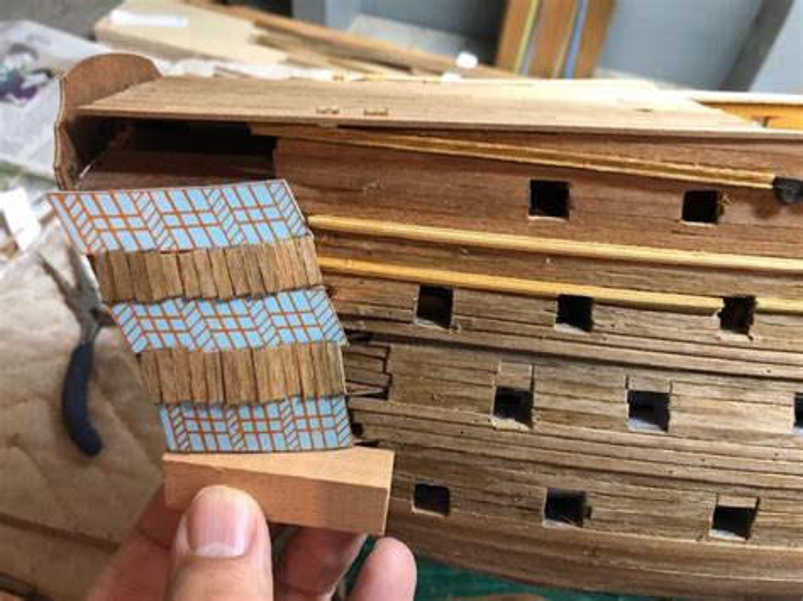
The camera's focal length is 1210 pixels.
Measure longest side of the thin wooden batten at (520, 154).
0.116 meters.
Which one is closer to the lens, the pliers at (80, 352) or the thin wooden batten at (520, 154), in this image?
The thin wooden batten.
